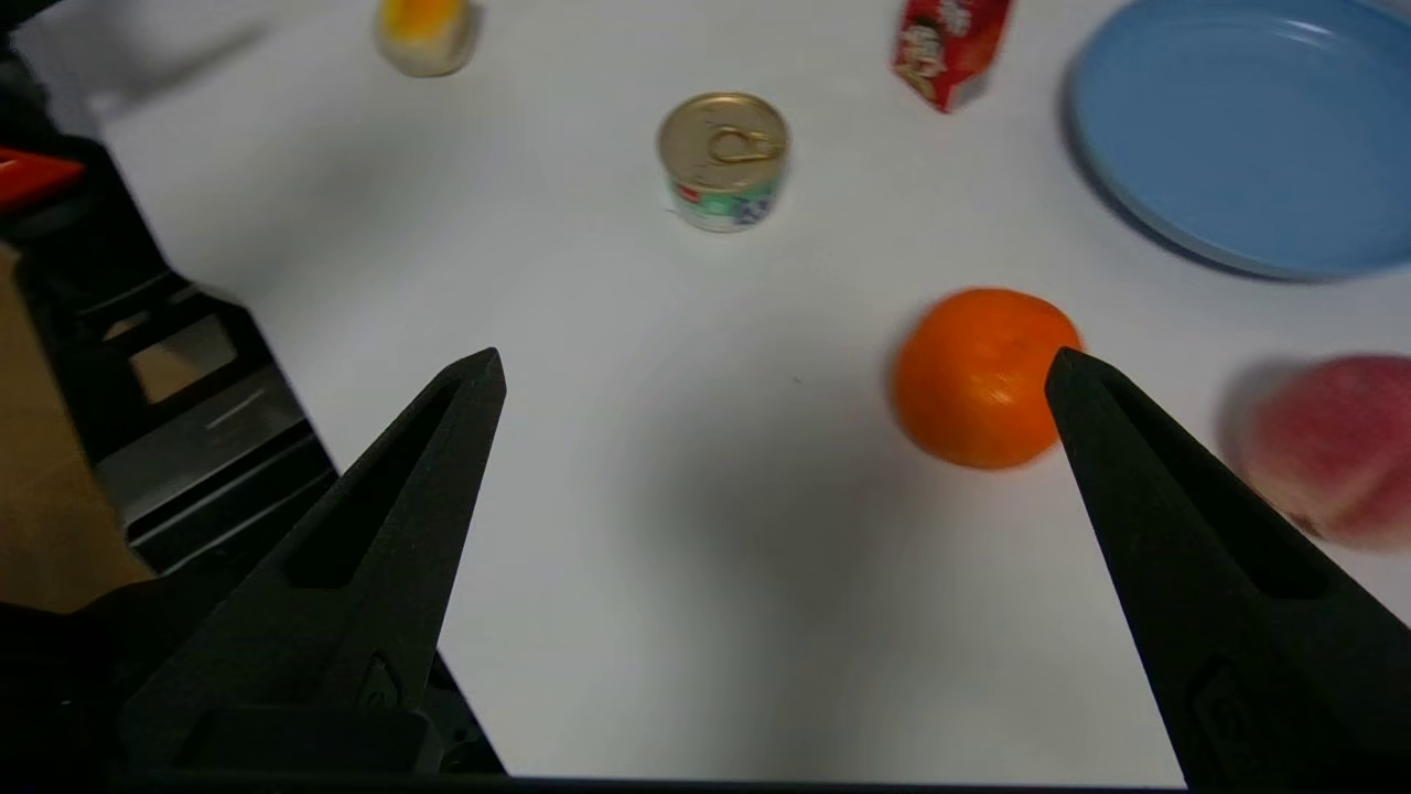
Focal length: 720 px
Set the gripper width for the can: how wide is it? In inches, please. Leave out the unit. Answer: 2.4
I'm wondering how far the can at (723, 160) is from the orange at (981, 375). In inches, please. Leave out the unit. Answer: 6.6
